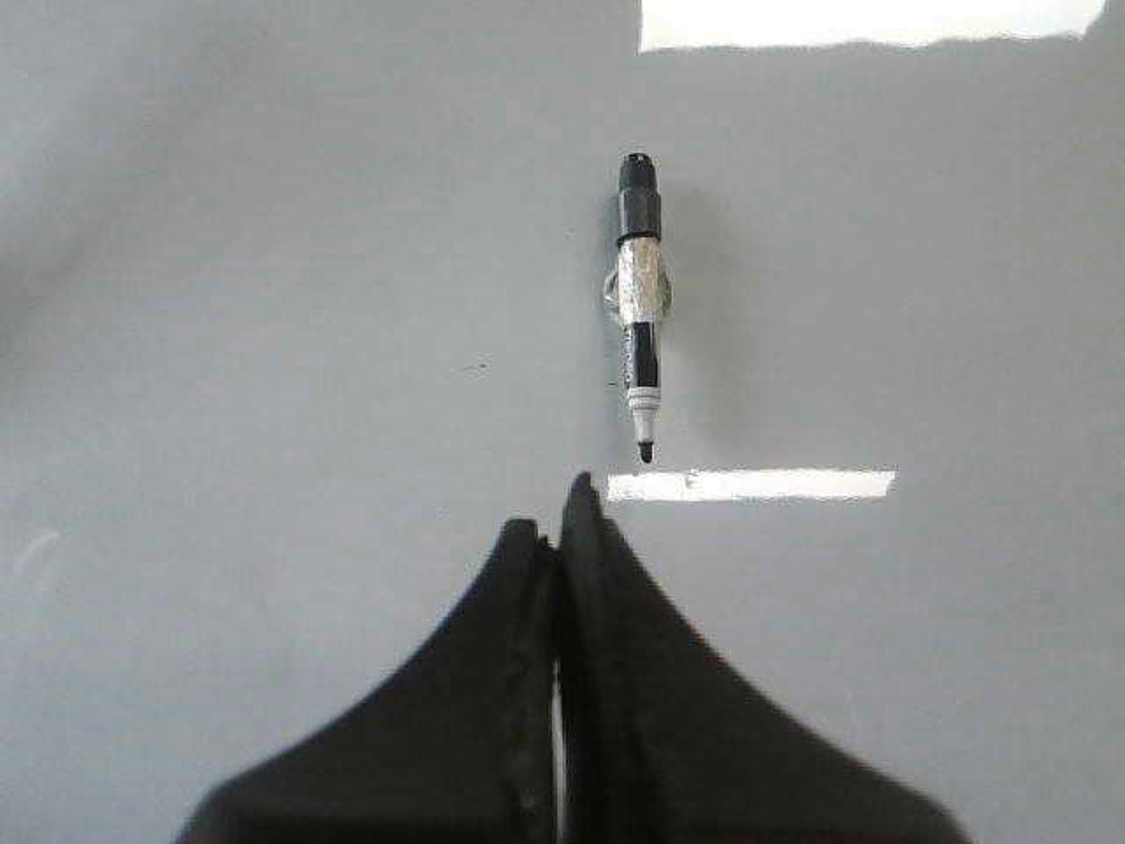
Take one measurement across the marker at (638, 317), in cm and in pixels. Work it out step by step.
Physical size ≈ 12.6 cm
Endpoints: (638, 153), (638, 442)
Apparent size = 442 - 153 = 289 px
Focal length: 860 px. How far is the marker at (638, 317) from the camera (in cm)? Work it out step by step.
Distance = focal length * physical size / apparent size = 860 * 12.6 / 289 = 37.5 cm
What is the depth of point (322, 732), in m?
0.068
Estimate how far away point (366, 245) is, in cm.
39.2
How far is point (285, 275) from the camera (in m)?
0.390
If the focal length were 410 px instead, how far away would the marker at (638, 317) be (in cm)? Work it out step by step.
Distance = focal length * physical size / apparent size = 410 * 12.6 / 289 = 17.9 cm
